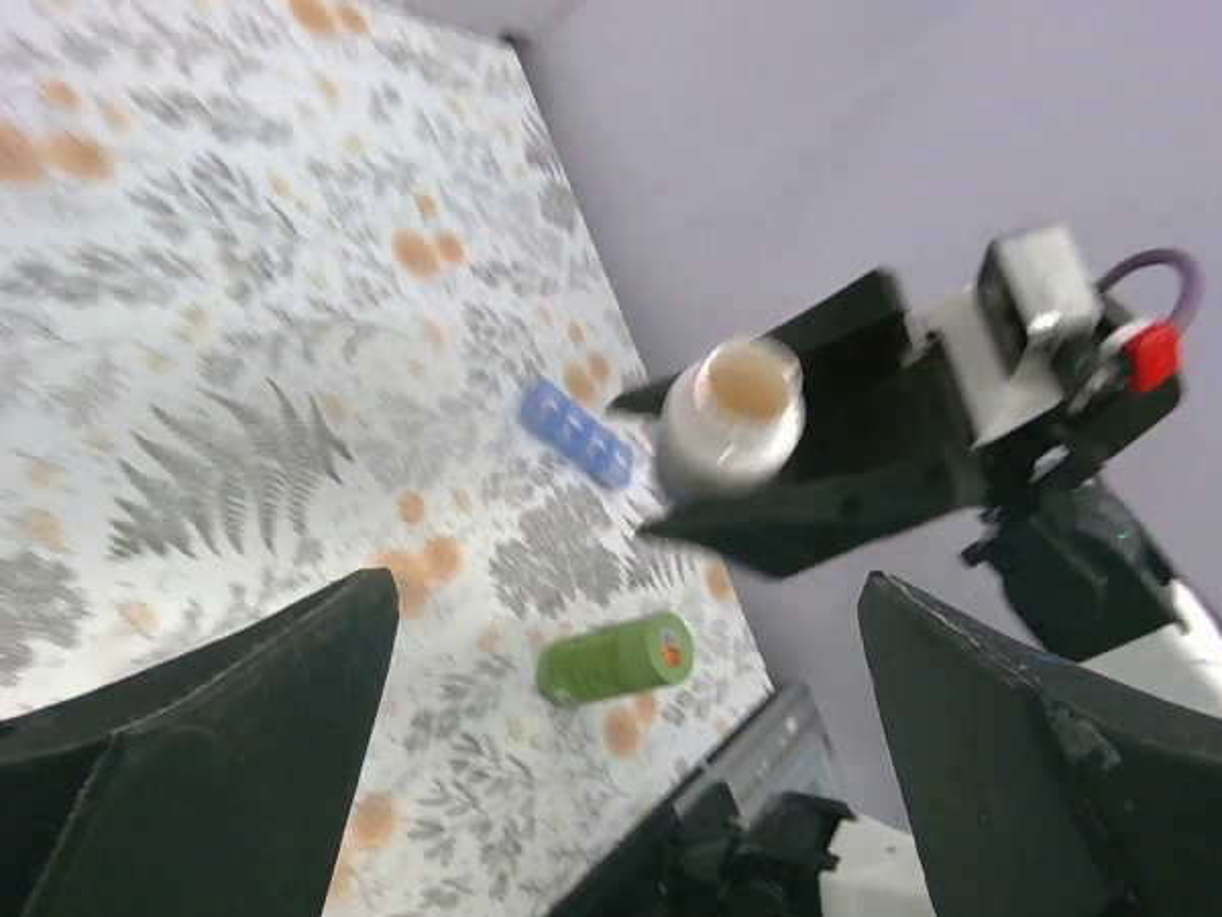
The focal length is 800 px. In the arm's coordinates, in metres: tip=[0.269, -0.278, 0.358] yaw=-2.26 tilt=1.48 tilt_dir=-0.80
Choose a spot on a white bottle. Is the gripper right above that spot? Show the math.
White bottle: at (736, 408)
Going straight down, the gripper lands at: (20, 805)
Offset right in the picture ~ 0.079 m
Offset up in the picture ~ 0.103 m
Picture right, in the arm's axes = (cos(yaw), sin(yaw)) = (cos(-2.26), sin(-2.26)) = (-0.636, -0.772)
Picture up, in the arm's axes = (-sin(yaw), cos(yaw)) = (0.772, -0.636)
Move = offset right * picture right + offset up * picture up = 0.079 * (-0.636, -0.772) + 0.103 * (0.772, -0.636) = (0.029, -0.126) m
New position = tip + move = (0.269, -0.278) + (0.029, -0.126) = (0.298, -0.404) m
Length of the move = sqrt(0.029**2 + (-0.126)**2) = 0.129 m
Lined up (within 0.02 m)? 0.129 >= 0.02, so no
